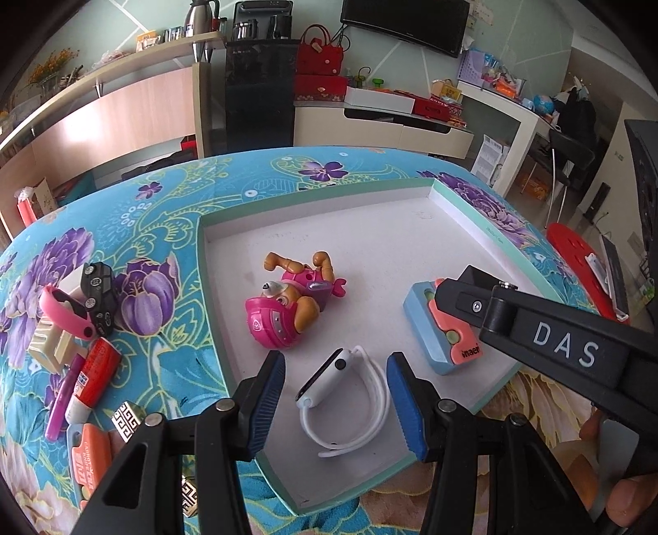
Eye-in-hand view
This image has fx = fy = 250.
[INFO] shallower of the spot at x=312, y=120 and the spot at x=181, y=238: The spot at x=181, y=238.
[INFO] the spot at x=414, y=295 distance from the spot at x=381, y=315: 1 in.
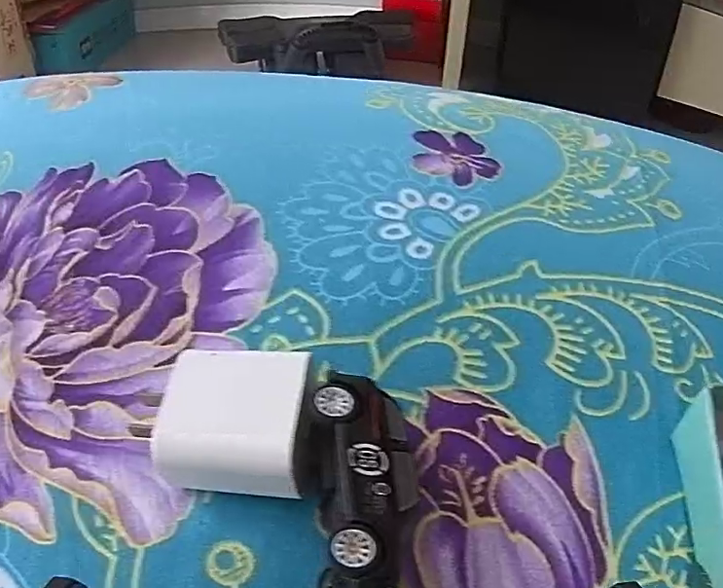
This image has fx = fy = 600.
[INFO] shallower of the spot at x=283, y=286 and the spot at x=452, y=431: The spot at x=452, y=431.
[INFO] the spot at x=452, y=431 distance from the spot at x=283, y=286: 3 in.
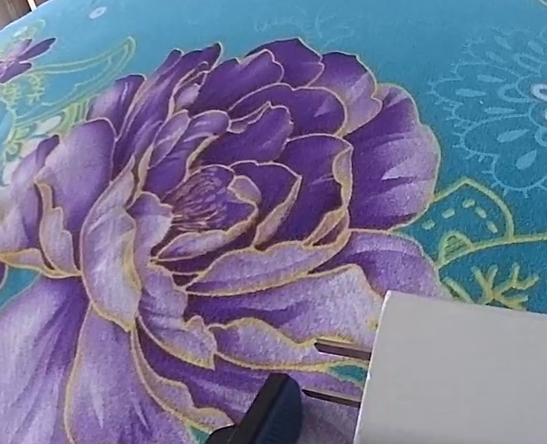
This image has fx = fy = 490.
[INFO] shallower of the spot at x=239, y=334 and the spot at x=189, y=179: The spot at x=239, y=334.
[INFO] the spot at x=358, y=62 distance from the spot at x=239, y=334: 5 in.
